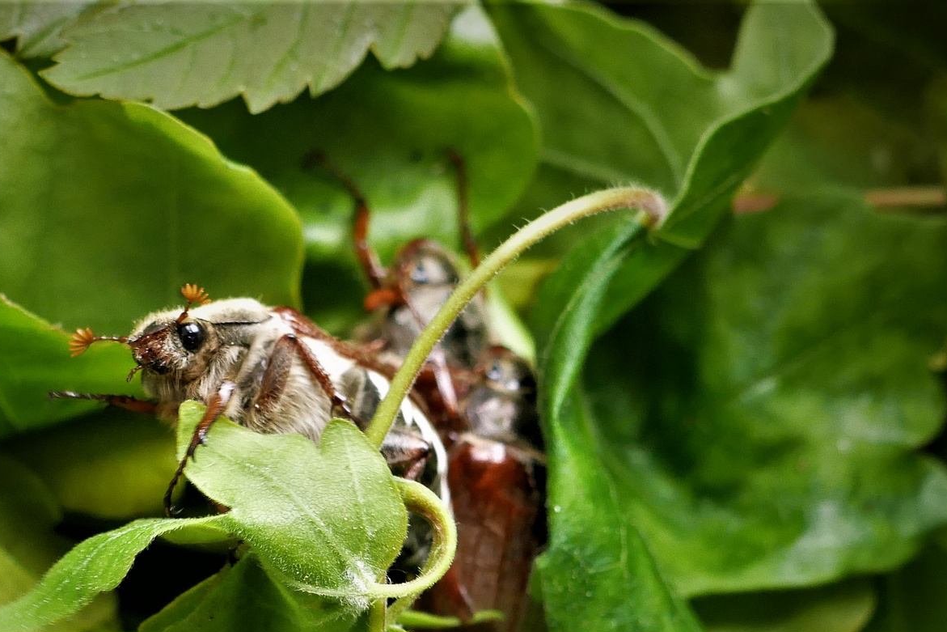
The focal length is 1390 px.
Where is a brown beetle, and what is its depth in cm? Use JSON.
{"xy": [479, 453], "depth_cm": 10.4}
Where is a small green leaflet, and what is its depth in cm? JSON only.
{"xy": [632, 603], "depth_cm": 9.6}
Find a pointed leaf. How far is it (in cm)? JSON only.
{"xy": [268, 511], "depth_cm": 7.7}
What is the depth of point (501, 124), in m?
0.113
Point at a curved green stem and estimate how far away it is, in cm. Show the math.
Pixel: (489, 273)
Endpoints: (365, 432), (644, 188)
Size in pixels = √((644 - 365)² + (432 - 188)²) = 371 px
True size ≈ 2.3 cm
Distance from the camera = focal length · true size / size in pixels = 1390 · 2.3 / 371 = 8.6 cm
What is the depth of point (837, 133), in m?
0.141
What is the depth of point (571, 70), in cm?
12.2
